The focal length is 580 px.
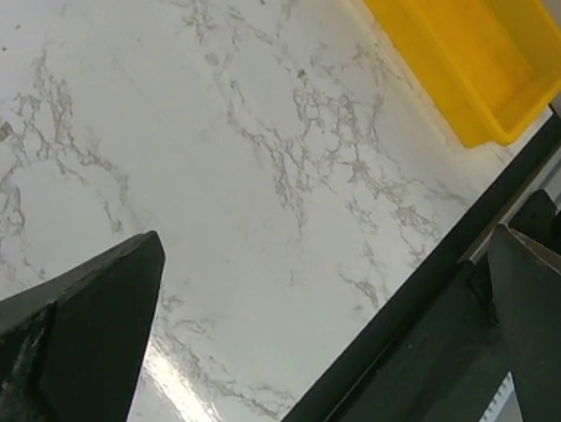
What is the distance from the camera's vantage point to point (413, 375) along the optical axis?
1.764 feet

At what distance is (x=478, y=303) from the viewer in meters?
0.602

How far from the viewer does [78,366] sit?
10.6 centimetres

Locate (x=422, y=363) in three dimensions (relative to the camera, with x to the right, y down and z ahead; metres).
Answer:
(0.135, 0.144, 0.546)

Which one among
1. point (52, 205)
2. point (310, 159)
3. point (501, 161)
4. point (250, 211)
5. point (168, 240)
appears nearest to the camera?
point (52, 205)

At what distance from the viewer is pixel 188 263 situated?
46.7cm

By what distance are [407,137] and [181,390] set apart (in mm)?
353

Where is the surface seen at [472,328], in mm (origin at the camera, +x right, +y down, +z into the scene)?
(198, 121, 589)

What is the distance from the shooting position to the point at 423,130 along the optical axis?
642 millimetres

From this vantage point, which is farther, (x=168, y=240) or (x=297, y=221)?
(x=297, y=221)

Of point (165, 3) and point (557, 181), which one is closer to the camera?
point (165, 3)

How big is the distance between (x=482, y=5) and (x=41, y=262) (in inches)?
25.71

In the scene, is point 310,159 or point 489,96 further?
point 489,96

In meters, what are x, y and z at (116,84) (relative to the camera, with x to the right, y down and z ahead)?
(-0.134, -0.104, 0.478)

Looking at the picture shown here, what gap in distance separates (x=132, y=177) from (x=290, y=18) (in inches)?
9.75

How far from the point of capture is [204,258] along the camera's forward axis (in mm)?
475

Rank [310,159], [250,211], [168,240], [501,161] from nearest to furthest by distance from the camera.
[168,240], [250,211], [310,159], [501,161]

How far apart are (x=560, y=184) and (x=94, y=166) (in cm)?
59.0

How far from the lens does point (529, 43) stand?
75.9 centimetres

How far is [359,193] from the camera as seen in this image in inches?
22.43

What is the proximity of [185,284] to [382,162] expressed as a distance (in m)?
0.250

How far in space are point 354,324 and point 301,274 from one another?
0.068 m

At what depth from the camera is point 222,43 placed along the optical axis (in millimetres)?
540
